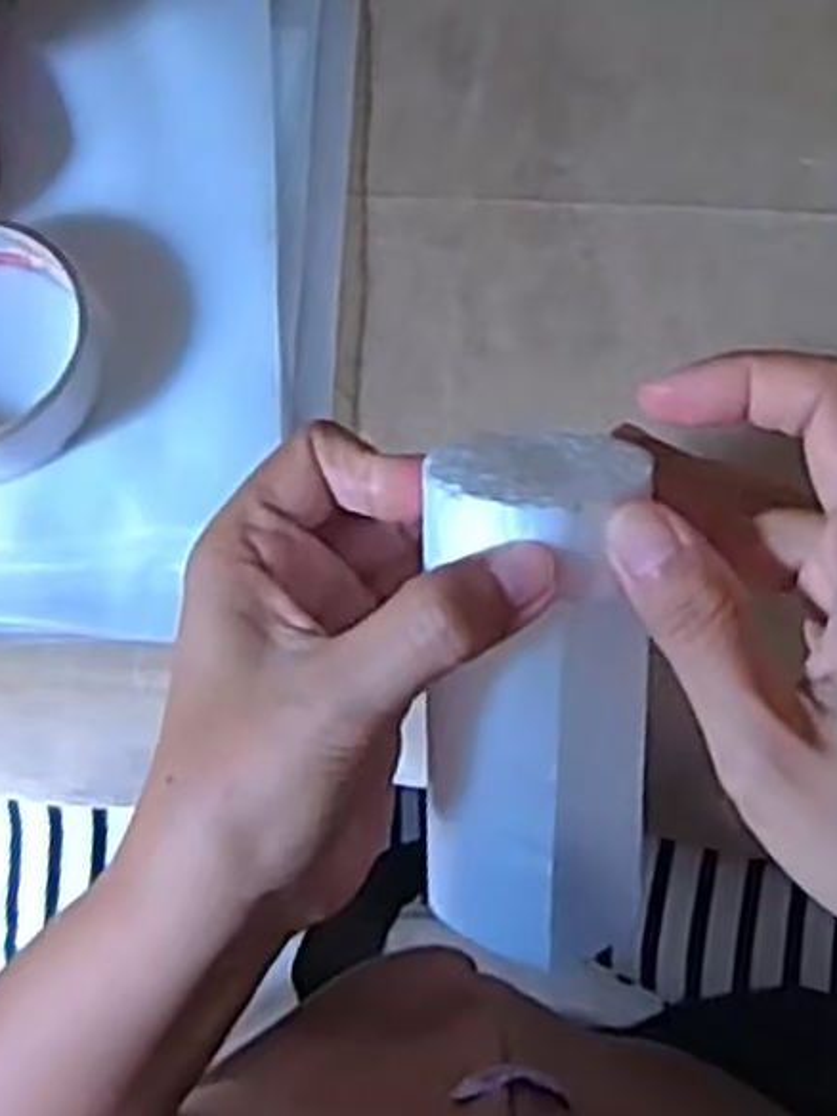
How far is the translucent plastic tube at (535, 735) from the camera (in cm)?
30.5
